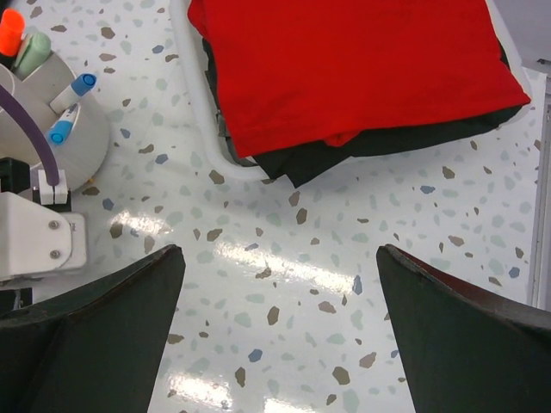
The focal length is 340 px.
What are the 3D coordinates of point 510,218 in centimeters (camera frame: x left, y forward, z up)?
(-29.3, 43.1, -0.9)

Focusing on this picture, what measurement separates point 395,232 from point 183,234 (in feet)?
0.830

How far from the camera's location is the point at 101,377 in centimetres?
8.4

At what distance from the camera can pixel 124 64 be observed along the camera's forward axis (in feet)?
1.436

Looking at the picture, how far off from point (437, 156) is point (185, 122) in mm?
329

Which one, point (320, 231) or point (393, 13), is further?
point (320, 231)

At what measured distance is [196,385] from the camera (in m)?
0.353

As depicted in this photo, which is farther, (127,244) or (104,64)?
(104,64)

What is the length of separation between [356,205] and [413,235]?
0.258ft

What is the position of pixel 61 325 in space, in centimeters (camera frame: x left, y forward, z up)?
(4.6, 6.9, -2.4)

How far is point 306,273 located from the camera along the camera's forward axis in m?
0.392

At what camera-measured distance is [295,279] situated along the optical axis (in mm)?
389

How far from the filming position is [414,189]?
42.9cm

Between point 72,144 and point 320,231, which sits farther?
point 320,231

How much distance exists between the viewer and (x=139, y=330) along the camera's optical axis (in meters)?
0.105

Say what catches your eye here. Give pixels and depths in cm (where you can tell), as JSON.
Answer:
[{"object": "bowl", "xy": [82, 142], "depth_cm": 32.9}, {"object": "orange highlighter", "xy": [10, 30]}, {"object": "pale green highlighter", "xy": [34, 53], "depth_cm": 31.2}, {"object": "red cloth", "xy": [344, 60], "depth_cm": 27.8}, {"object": "white tray", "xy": [202, 112], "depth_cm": 31.7}]

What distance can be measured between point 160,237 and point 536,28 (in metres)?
0.586

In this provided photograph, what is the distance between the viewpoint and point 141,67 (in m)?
0.439
